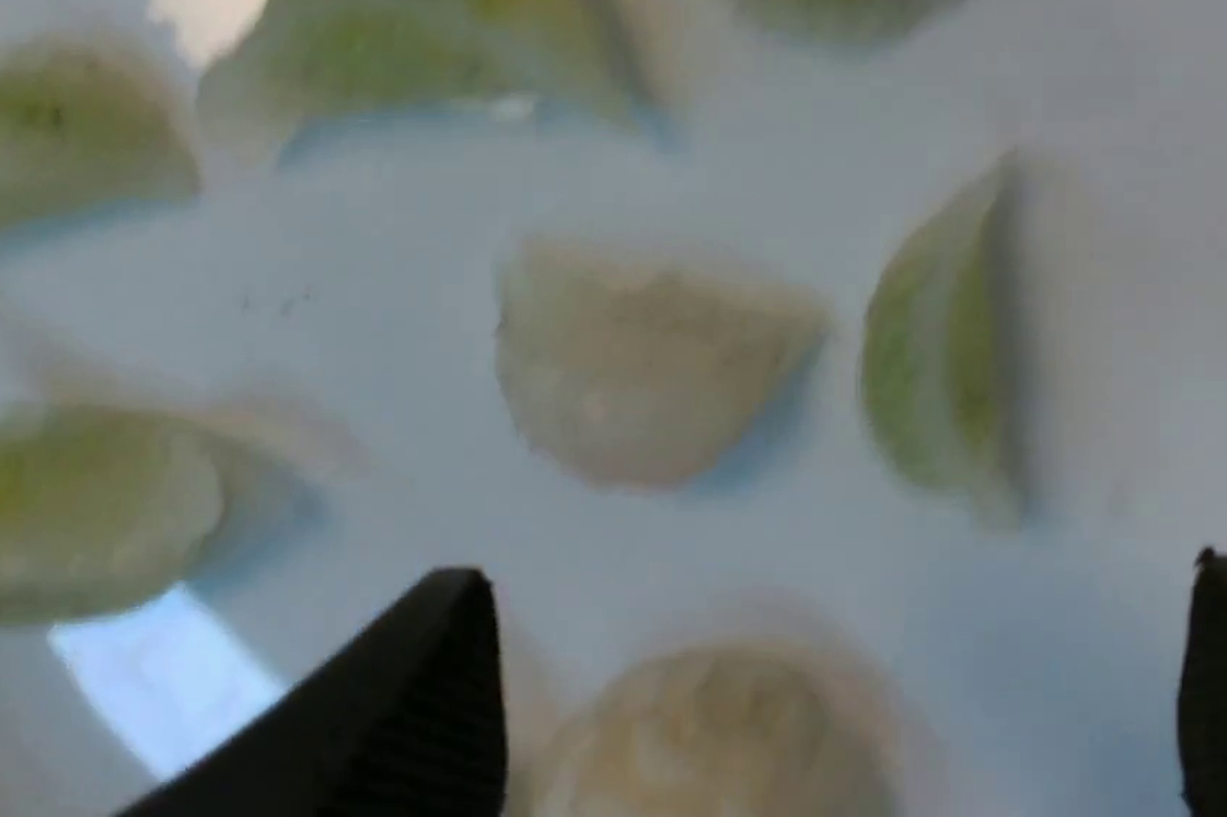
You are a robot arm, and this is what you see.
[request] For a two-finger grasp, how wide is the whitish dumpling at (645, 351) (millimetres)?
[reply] 41 mm, roughly.
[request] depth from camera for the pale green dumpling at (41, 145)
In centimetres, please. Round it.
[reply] Close to 20 cm.
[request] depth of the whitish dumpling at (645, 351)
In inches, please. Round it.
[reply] Roughly 7 in.
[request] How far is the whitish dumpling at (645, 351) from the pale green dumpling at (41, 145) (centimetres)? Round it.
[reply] Straight line: 10 cm.
